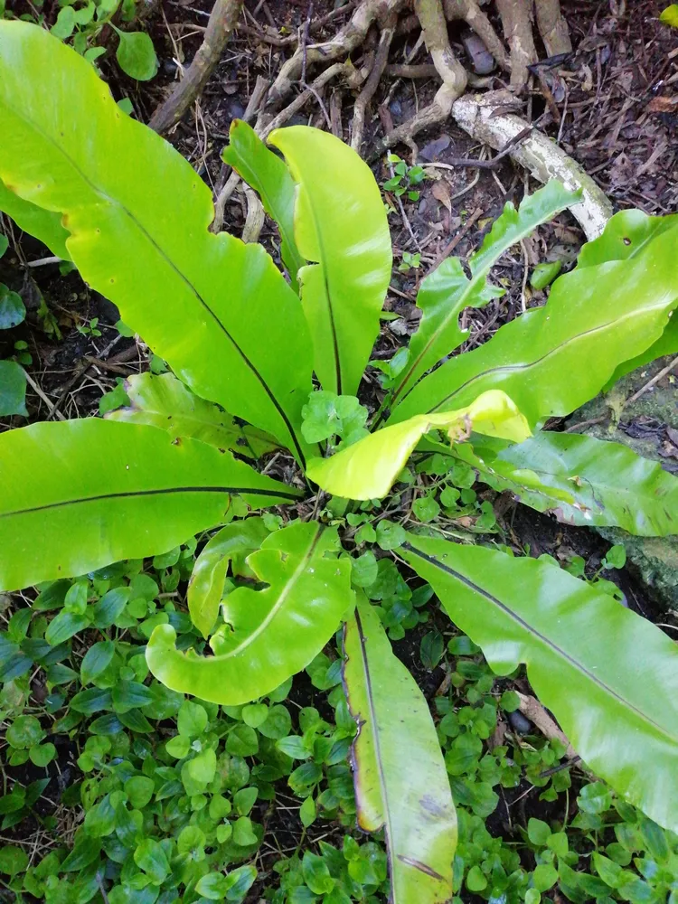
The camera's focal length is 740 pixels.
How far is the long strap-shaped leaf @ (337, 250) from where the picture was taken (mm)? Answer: 747 millimeters
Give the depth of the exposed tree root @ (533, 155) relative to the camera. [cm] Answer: 102.7 centimeters
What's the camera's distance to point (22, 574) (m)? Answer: 0.642 meters
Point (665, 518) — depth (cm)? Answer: 81.9 centimeters
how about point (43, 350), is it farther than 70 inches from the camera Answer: Nope
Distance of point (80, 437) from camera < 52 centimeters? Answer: Nope
